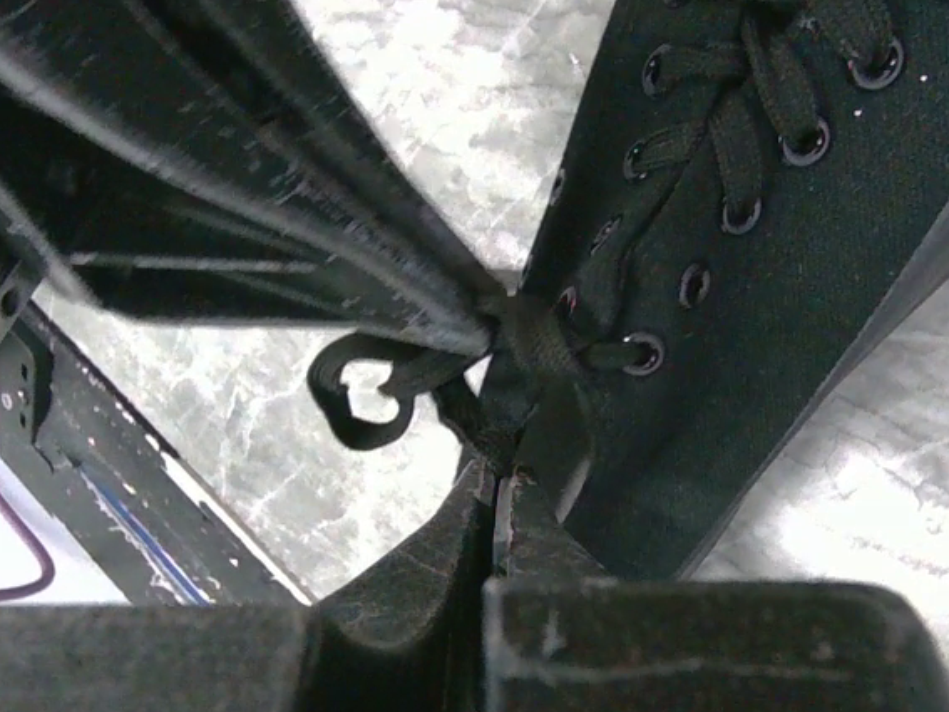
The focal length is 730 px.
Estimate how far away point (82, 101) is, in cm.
8.9
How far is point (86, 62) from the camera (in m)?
0.089
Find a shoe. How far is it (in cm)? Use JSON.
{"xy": [819, 133], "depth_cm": 12.7}
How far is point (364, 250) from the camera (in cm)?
12.7
